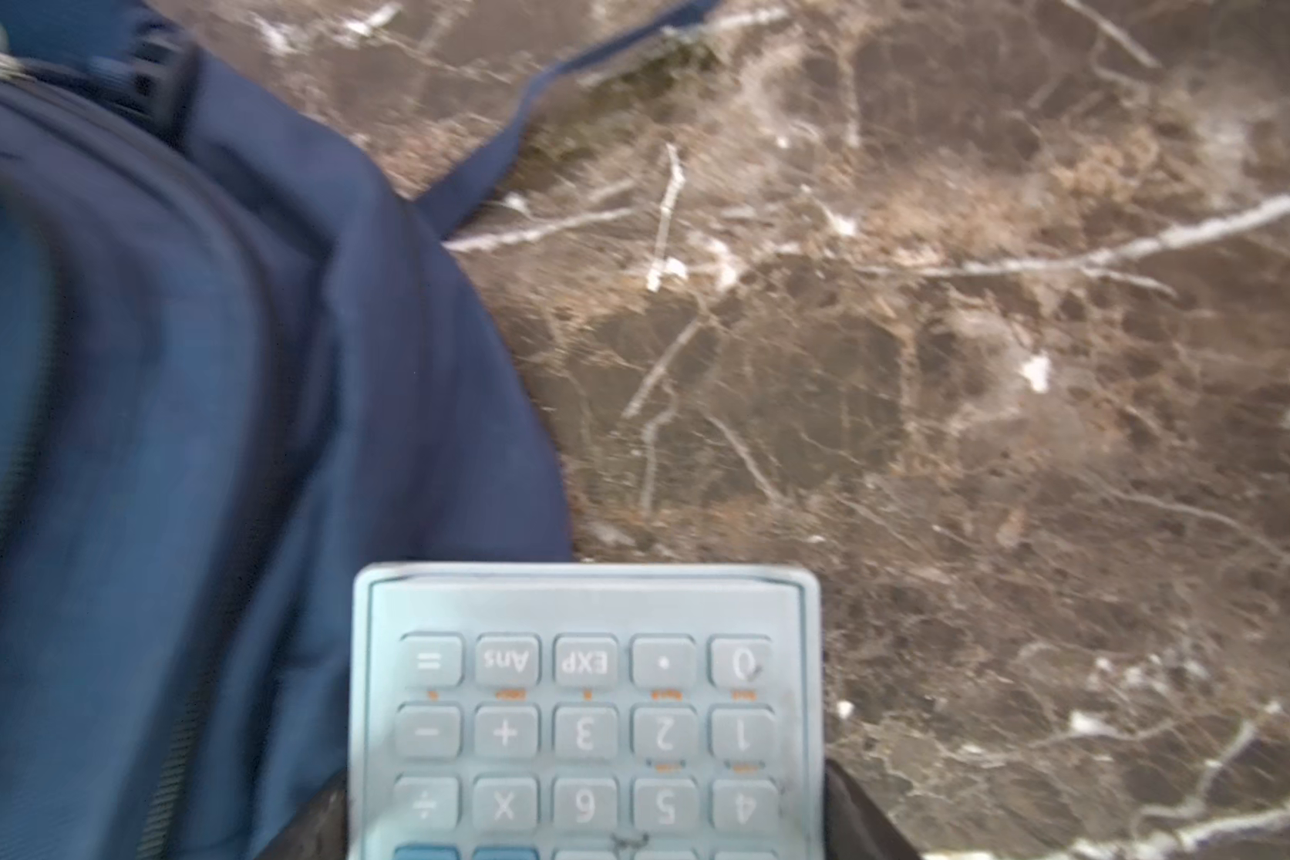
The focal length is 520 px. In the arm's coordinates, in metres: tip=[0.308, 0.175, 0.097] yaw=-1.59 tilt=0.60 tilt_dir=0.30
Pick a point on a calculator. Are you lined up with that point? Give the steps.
Calculator: at (584, 723)
Going straight down, the gripper lands at: (568, 760)
Offset right in the image ≈ 0.005 m
Offset up in the image ≈ 0.011 m
Image right, in the arm's axes = (cos(yaw), sin(yaw)) = (cos(-1.59), sin(-1.59)) = (-0.019, -1.000)
Image up, in the arm's axes = (-sin(yaw), cos(yaw)) = (1.000, -0.019)
Move = offset right × image right + offset up × image up = 0.005 × (-0.019, -1.000) + 0.011 × (1.000, -0.019) = (0.011, -0.005) m
Target = tip + move = (0.308, 0.175) + (0.011, -0.005) = (0.319, 0.170) m
Distance to move = √(0.011² + (-0.005)²) = 0.012 m
Lined up (within 0.02 m)? 0.012 < 0.02, so yes
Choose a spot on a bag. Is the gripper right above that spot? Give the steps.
Bag: at (121, 449)
Going straight down, the gripper lands at: (568, 760)
Offset right in the image ≈ -0.102 m
Offset up in the image ≈ 0.055 m
Image right, in the arm's axes = (cos(yaw), sin(yaw)) = (cos(-1.59), sin(-1.59)) = (-0.019, -1.000)
Image up, in the arm's axes = (-sin(yaw), cos(yaw)) = (1.000, -0.019)
Move = offset right × image right + offset up × image up = -0.102 × (-0.019, -1.000) + 0.055 × (1.000, -0.019) = (0.057, 0.101) m
Target = tip + move = (0.308, 0.175) + (0.057, 0.101) = (0.365, 0.276) m
Distance to move = √(0.057² + 0.101²) = 0.116 m
Lined up (within 0.02 m)? 0.116 ≥ 0.02, so no
